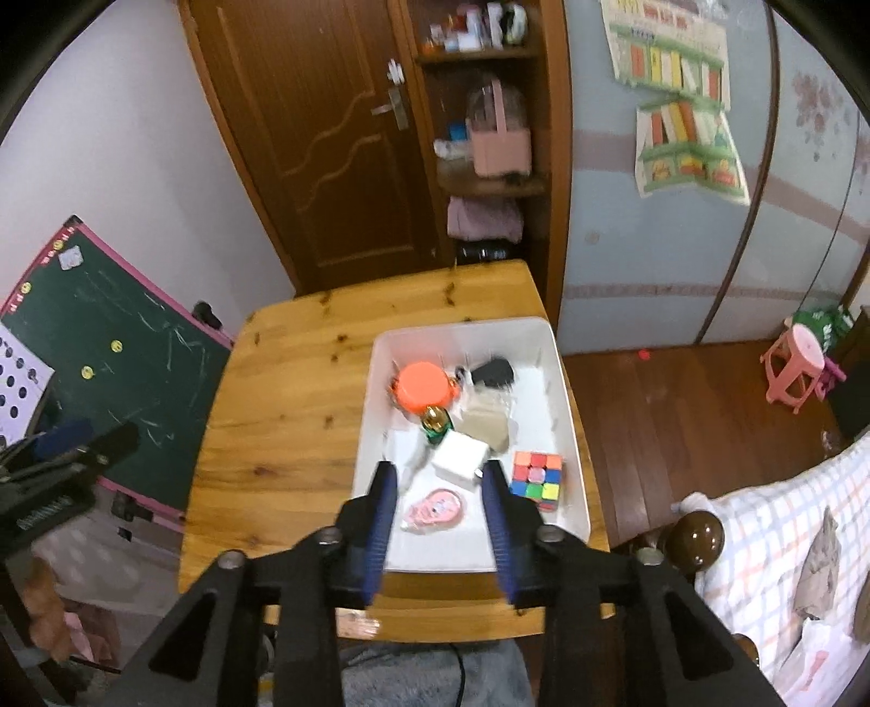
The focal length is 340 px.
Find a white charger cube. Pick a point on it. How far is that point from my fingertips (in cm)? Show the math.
Where the fingertips would meet: at (443, 476), depth ≈ 12.9 cm
White charger cube: at (460, 454), depth ≈ 40.5 cm
Ahead = object depth - fingertip depth = 40.5 - 12.9 = 27.6 cm
Right of the fingertips ≈ 2.3 cm
Down from the fingertips ≈ 5.0 cm
Straight-line distance = √(ahead² + right² + down²) = √(27.6² + 2.3² + 5.0²) = 28.1 cm
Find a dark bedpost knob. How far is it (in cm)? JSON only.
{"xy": [702, 536], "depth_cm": 37.6}
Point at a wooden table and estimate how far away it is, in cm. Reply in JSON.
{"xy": [283, 414], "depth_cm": 52.6}
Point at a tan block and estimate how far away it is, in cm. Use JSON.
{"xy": [484, 427], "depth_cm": 41.6}
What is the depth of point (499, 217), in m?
1.11
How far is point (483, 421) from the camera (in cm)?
41.6
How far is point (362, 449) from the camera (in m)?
0.37
